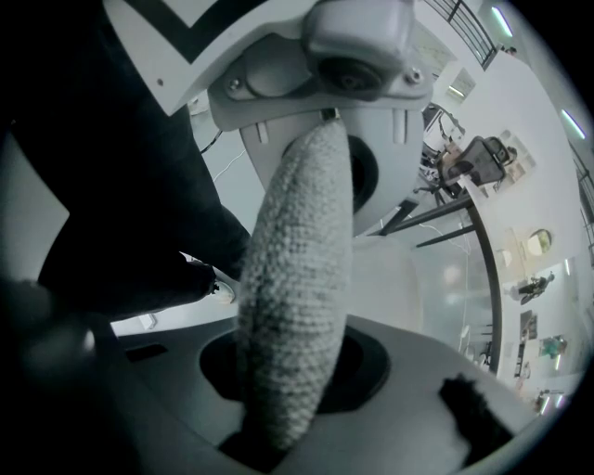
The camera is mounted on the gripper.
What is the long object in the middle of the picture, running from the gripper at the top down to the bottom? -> A light grey, knitted-looking elongated object
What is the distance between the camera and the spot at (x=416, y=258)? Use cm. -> 103.4 centimeters
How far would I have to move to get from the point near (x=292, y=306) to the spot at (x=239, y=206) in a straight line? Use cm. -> 103.0 centimeters
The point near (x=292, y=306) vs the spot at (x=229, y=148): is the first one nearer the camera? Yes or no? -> yes
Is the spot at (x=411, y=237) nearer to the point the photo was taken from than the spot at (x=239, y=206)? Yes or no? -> no
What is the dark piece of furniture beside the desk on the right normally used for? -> It is normally used for sitting on.
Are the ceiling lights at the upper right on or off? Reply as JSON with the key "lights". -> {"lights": "on"}
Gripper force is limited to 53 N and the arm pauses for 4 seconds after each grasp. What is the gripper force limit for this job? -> The gripper force is limited to 53 N.
